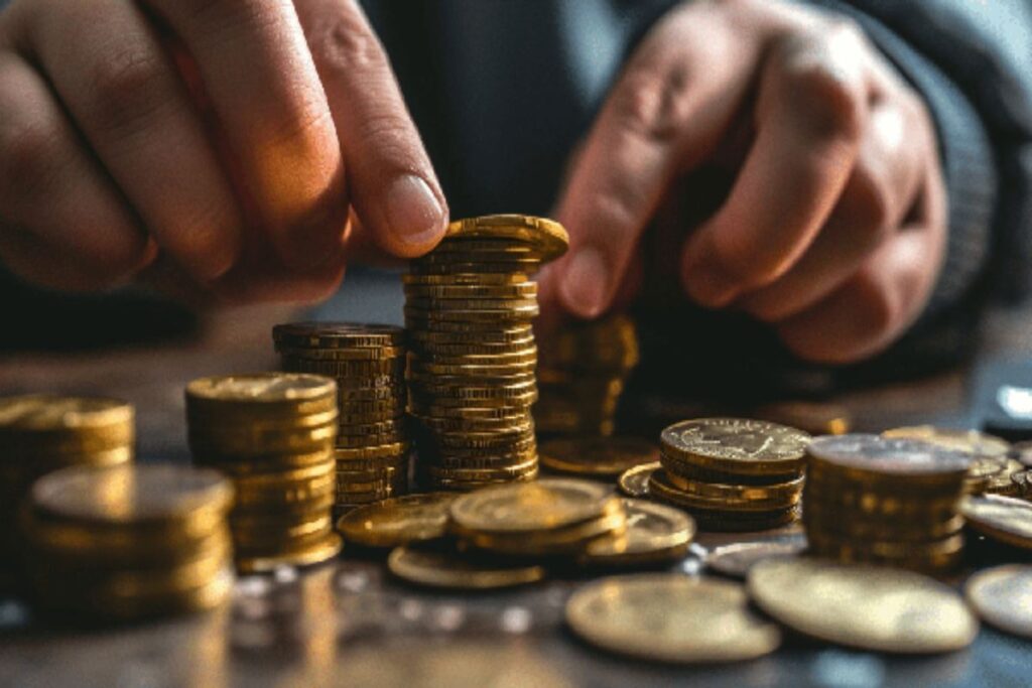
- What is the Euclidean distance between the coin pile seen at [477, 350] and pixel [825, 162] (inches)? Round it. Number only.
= 3
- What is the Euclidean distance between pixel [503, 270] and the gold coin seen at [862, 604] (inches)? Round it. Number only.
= 3
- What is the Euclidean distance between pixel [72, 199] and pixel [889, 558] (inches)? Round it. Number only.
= 5
